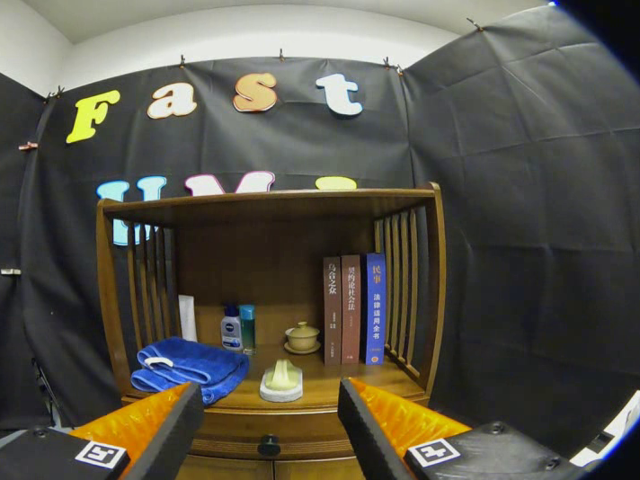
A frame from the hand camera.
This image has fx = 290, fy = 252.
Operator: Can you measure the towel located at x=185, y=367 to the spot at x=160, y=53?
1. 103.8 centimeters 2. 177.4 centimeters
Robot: 2.
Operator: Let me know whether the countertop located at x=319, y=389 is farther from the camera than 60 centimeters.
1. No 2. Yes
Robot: 1.
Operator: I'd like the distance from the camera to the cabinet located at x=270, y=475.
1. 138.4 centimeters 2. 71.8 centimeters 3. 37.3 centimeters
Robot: 3.
